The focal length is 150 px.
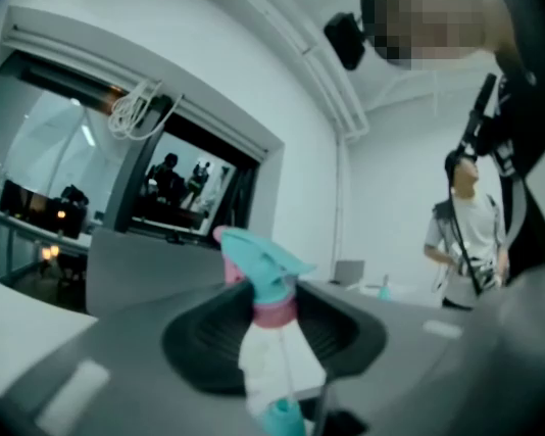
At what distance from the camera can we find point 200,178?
40.73 inches

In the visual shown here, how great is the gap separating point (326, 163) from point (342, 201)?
485 mm

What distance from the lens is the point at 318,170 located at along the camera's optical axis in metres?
1.417

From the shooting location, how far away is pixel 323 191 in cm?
146.3

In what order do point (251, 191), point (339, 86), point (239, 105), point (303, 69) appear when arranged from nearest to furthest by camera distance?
point (239, 105) → point (251, 191) → point (303, 69) → point (339, 86)

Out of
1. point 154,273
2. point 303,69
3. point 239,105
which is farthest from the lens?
point 303,69

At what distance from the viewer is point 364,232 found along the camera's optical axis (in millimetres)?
1723

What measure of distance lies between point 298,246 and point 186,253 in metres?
0.831

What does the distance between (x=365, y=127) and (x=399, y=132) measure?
526mm

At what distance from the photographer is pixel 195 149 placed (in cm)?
99.4

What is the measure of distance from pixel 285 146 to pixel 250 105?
1.206 feet

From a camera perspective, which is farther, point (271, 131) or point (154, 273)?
point (271, 131)

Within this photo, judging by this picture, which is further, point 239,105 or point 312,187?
point 312,187

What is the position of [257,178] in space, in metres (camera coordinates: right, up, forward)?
(-0.112, 0.300, 1.130)

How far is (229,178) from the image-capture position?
1.212 metres

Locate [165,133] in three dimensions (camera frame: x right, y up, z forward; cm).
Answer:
(-72.4, 56.3, 82.7)

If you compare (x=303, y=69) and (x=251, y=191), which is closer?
(x=251, y=191)

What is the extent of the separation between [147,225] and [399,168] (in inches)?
100.30

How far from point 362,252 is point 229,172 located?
172.1cm

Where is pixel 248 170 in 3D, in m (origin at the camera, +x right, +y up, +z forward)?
(-0.186, 0.371, 1.145)

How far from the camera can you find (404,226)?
1.434 metres

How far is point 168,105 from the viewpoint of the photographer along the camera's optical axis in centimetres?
65.0

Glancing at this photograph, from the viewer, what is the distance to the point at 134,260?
1.013 feet
